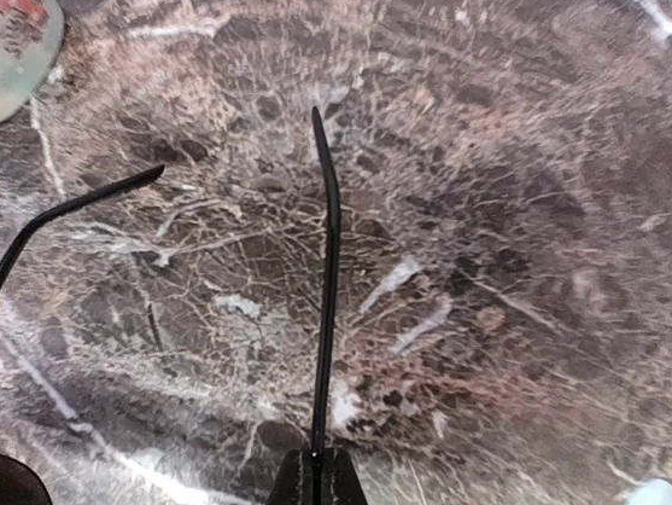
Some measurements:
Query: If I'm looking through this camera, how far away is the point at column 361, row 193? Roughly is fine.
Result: 13 cm
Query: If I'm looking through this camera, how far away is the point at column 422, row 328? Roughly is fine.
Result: 12 cm
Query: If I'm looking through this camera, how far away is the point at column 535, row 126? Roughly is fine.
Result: 13 cm
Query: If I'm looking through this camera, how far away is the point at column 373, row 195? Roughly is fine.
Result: 13 cm
